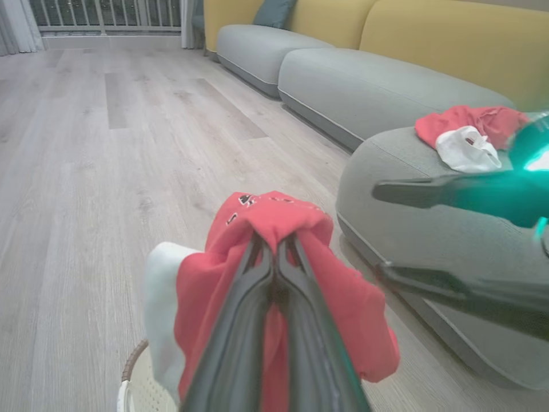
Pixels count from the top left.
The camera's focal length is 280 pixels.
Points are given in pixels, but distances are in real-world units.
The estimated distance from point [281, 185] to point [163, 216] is 45 centimetres.
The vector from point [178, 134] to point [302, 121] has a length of 74 centimetres.
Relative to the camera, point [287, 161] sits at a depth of 129 centimetres.
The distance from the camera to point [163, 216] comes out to 92 centimetres.
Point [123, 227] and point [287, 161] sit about 73 centimetres from each other.
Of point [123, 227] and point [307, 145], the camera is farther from point [307, 145].
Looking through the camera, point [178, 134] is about 144 centimetres away.
